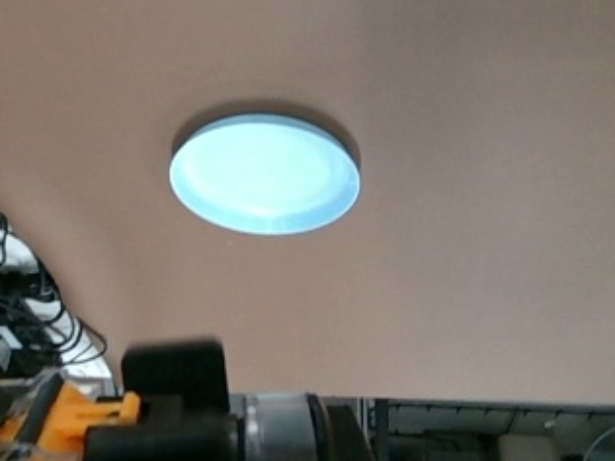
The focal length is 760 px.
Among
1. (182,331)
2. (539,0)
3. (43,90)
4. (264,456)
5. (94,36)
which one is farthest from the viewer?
(182,331)

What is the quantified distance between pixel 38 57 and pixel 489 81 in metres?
0.39

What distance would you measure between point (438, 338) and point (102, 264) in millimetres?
472

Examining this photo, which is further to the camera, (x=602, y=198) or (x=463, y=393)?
(x=463, y=393)

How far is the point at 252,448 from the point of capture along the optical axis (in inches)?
5.12

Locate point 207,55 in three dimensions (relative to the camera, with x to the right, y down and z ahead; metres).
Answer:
(-0.085, -0.149, 0.630)

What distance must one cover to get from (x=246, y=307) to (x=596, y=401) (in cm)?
58.2

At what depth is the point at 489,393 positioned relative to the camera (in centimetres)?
125.7

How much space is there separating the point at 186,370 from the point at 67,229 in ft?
2.56

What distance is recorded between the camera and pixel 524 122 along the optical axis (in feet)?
2.28

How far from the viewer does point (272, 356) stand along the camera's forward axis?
118.3 cm

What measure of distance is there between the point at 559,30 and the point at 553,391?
77.2 cm

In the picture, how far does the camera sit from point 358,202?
81.1 cm

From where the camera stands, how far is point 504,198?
79.7cm

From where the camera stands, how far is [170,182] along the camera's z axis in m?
0.80

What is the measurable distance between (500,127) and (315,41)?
19.5 cm

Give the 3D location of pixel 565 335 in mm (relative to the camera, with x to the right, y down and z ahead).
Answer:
(331, 133, 1060)

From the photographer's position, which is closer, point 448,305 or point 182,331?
point 448,305

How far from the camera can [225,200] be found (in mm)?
812

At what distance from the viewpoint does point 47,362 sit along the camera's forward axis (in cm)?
116.3

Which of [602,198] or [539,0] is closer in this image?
[539,0]

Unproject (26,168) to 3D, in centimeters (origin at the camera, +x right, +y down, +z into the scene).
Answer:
(-30.4, -6.6, 78.5)

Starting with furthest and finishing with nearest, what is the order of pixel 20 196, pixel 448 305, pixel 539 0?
pixel 448 305, pixel 20 196, pixel 539 0
